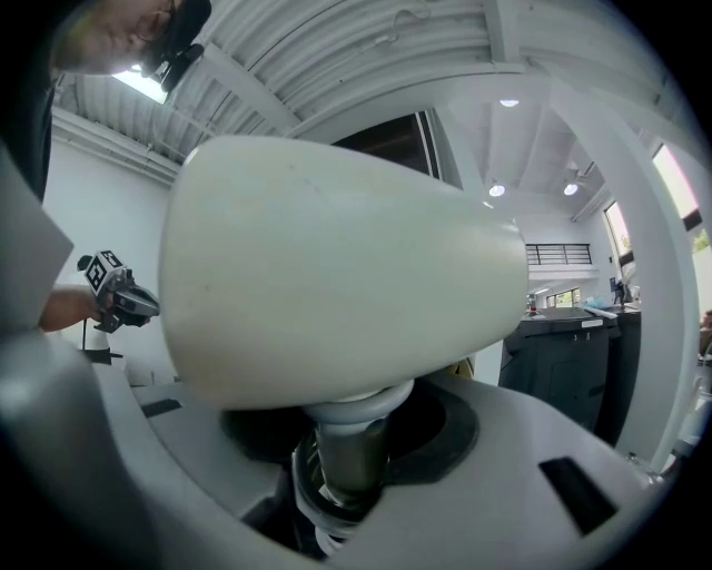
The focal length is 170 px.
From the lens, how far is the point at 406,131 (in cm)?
107.6

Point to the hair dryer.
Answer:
(334, 267)

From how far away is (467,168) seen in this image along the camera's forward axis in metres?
0.600

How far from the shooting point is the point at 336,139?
111.0 cm
